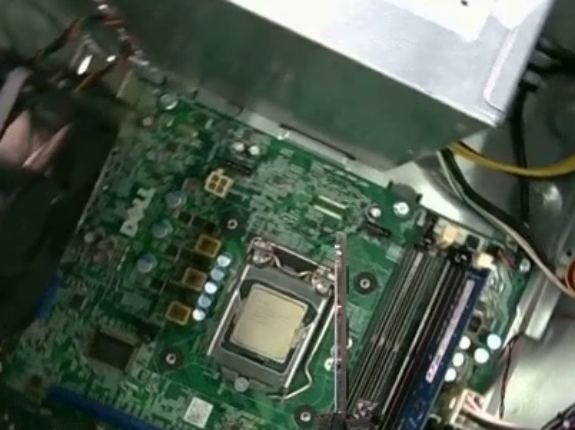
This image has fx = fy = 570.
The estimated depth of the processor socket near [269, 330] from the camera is 0.287 m.
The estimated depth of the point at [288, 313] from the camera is 0.287 m.
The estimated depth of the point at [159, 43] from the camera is 0.240 m.
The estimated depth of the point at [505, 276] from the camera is 0.297 m.
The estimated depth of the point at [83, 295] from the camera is 0.290 m.
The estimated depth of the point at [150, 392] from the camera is 0.291 m.
